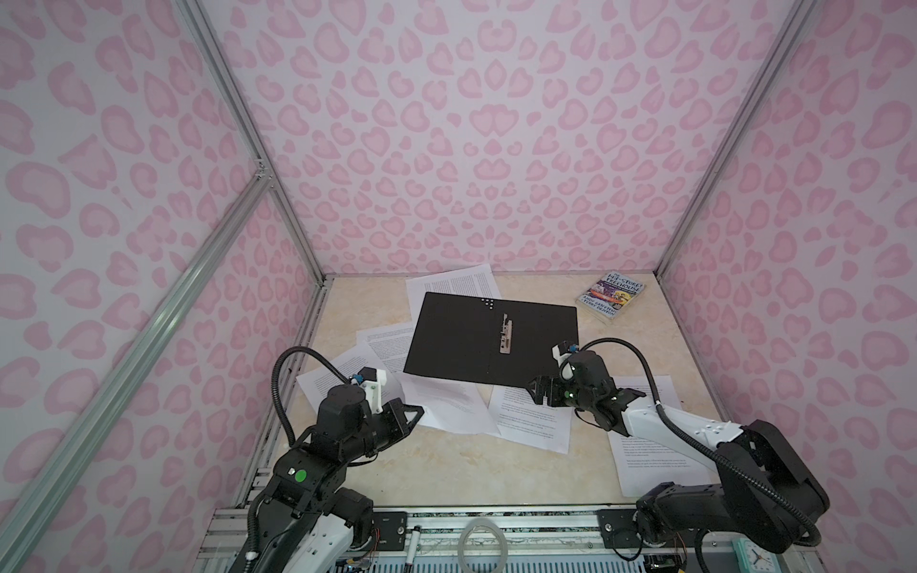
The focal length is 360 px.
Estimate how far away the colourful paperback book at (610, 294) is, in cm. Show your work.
Edge pixels: (595, 279), (626, 310)
Real span ≈ 14.7 cm
Apparent span = √((626 - 595)² + (310 - 279)²) = 44 px
Distance from the camera = focal length · real span / apparent span = 360 · 14.7 / 44 = 120.3 cm
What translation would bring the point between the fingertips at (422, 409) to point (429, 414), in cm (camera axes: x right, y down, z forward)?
1.4, 1.0, 0.2
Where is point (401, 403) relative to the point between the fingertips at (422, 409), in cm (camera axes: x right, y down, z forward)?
-2.7, -3.3, -7.7
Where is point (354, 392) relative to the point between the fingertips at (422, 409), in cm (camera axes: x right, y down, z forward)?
-8.4, -7.5, -16.1
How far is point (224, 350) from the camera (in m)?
0.821
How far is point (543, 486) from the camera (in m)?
0.810
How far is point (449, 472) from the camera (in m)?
0.831
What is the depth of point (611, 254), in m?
1.215
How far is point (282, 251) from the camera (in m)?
1.057
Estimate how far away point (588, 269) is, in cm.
126.8
